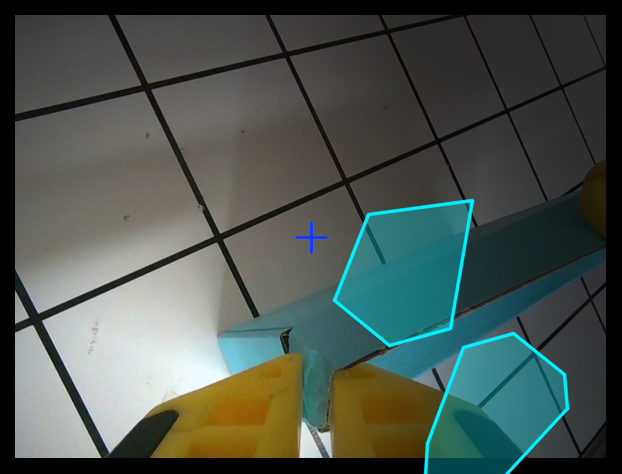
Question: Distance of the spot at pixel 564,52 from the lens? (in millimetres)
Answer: 399 mm

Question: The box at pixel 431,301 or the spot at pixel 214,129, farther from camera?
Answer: the spot at pixel 214,129

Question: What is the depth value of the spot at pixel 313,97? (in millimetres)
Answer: 263 mm

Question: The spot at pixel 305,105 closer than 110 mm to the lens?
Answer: nope

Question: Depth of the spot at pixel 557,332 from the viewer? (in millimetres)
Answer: 328 mm

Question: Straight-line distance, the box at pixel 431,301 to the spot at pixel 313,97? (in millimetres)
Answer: 203 mm

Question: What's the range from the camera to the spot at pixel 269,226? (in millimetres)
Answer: 235 mm

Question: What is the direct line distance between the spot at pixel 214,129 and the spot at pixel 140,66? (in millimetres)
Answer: 56 mm

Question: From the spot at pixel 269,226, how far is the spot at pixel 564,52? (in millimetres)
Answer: 401 mm

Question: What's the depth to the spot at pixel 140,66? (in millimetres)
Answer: 218 mm

